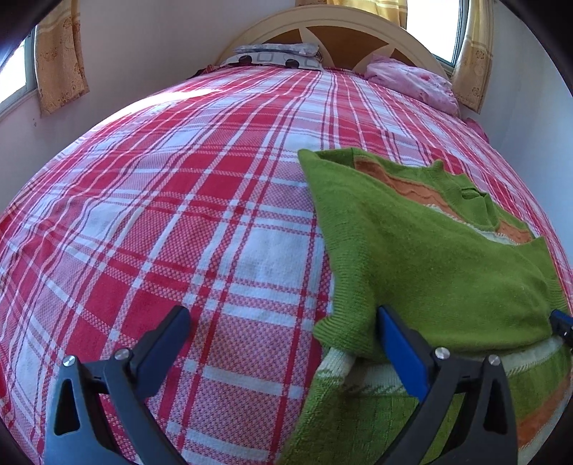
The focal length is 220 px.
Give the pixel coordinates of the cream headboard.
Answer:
(344, 24)

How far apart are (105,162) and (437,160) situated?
1.480 feet

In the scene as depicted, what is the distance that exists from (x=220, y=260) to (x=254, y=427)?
98mm

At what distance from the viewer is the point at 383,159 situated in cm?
20.4

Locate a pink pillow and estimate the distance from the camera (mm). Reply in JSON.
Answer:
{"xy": [415, 82], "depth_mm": 754}

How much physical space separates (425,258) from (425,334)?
0.049 meters

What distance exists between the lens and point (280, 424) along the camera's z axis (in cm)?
7.6

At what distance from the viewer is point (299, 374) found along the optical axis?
0.093m

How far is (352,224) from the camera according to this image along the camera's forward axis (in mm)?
120

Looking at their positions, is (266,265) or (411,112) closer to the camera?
(266,265)

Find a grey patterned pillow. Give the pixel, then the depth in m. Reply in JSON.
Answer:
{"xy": [276, 57], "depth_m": 0.901}

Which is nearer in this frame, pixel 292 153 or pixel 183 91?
pixel 292 153

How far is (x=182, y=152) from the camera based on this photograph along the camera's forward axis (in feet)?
0.721

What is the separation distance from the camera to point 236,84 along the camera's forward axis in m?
0.508

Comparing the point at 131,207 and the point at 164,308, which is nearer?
the point at 164,308

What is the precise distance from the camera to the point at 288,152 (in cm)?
22.1

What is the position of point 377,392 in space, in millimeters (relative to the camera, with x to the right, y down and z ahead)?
(48, 73, 81)

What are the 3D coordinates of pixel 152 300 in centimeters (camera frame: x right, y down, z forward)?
(-7.5, 3.4, 11.2)

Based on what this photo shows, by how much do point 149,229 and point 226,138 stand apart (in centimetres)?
15.7

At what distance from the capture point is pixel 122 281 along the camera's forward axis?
0.117 metres
